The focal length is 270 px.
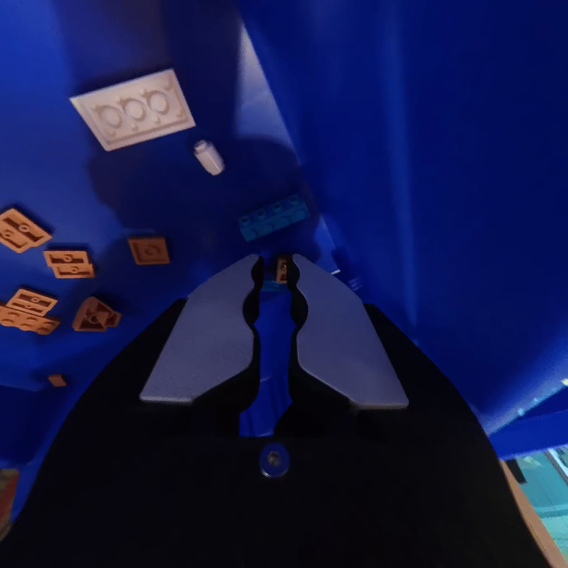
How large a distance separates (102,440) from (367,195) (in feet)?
0.28

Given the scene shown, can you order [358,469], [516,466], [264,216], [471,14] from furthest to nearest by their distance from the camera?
[516,466], [264,216], [358,469], [471,14]

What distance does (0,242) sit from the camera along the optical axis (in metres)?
0.10

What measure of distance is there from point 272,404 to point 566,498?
5772 mm

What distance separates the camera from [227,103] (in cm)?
8.8

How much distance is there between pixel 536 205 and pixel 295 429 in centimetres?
12.0

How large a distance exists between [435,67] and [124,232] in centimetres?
12.5

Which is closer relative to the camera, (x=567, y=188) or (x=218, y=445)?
(x=567, y=188)

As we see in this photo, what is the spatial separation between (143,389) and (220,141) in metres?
0.09

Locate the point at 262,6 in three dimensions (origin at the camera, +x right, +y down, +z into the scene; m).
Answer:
(-0.005, -0.068, 0.062)

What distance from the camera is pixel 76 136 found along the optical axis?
8.6cm

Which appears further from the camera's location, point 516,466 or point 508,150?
point 516,466

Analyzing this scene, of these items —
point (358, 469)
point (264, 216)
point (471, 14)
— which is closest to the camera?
point (471, 14)

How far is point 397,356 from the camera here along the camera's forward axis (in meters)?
0.08

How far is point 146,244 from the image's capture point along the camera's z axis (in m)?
0.12

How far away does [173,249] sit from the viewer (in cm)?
13.1

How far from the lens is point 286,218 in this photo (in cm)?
12.1

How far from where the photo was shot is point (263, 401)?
0.528ft

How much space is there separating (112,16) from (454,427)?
0.13 metres

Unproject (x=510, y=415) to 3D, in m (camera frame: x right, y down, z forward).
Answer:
(0.051, 0.030, 0.064)

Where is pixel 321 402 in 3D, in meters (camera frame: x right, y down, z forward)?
(0.009, 0.031, 0.071)

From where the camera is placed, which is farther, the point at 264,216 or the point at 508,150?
the point at 264,216

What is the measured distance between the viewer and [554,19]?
22 mm
